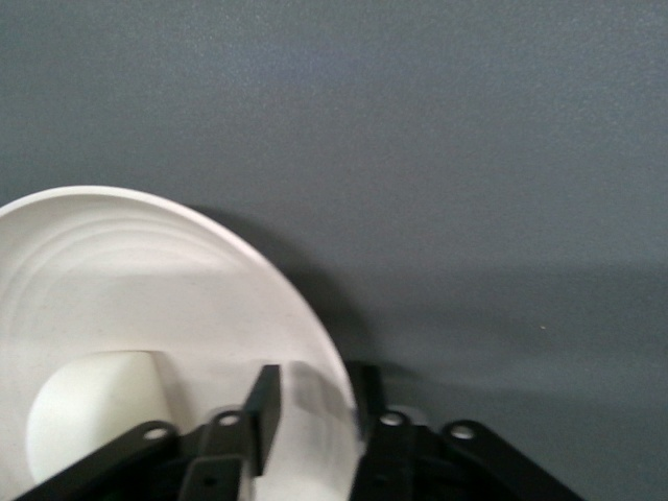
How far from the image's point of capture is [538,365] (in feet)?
0.510

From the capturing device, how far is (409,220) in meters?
0.153

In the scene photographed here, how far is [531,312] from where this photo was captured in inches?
5.98

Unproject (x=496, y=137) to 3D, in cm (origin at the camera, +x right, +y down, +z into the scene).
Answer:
(5.6, -4.1, 14.2)

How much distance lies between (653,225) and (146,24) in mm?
201

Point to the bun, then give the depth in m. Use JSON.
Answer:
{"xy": [93, 411], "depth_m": 0.133}

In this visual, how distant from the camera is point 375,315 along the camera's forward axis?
162mm

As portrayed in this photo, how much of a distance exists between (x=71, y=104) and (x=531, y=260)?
7.64 inches

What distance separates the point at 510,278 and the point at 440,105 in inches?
2.69

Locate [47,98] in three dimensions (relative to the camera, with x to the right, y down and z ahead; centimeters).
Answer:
(-12.1, -6.4, 16.7)

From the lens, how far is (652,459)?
15.5cm

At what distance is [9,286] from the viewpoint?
16.4cm

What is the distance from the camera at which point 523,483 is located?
9.0 centimetres

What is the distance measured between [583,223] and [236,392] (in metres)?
0.147

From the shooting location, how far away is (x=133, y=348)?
6.56 inches

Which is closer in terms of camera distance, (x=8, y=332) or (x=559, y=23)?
(x=559, y=23)

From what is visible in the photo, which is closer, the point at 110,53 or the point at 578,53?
the point at 578,53
